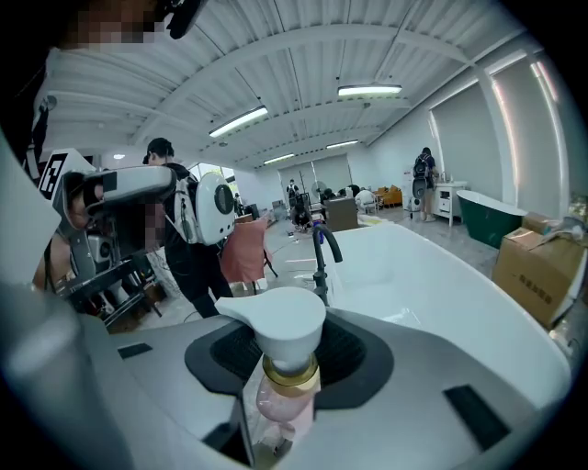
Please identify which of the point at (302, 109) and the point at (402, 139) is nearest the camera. The point at (302, 109).
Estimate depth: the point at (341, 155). 4.81 meters.
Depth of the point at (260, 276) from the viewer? 1.38 meters.
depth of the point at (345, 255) 1.14 meters.
